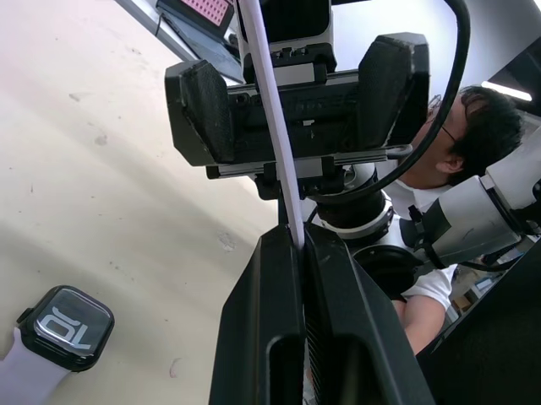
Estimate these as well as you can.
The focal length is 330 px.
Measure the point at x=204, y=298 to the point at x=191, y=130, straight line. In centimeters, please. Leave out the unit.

16.8

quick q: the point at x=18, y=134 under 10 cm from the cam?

no

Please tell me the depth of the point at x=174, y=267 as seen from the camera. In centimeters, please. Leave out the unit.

23.5

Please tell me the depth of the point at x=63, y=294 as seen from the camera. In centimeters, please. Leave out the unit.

15.8

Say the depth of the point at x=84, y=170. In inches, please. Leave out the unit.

9.4

